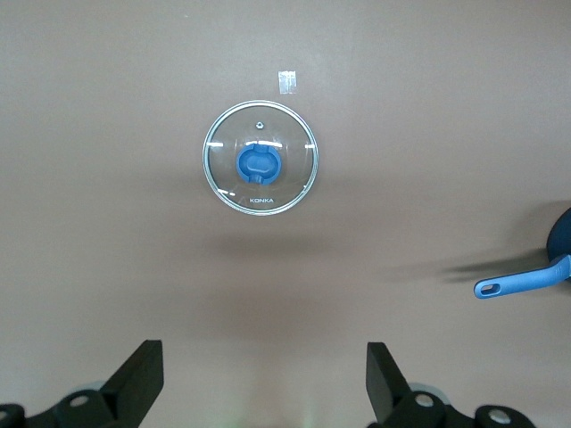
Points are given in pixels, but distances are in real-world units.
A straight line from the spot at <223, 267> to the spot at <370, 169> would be twenty-eight centimetres long.
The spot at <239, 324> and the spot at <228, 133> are thirty-three centimetres apart.
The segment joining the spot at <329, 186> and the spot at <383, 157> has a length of nine centimetres.
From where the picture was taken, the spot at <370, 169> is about fifty-three centimetres away.
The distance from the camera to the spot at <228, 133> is fifty-one centimetres.
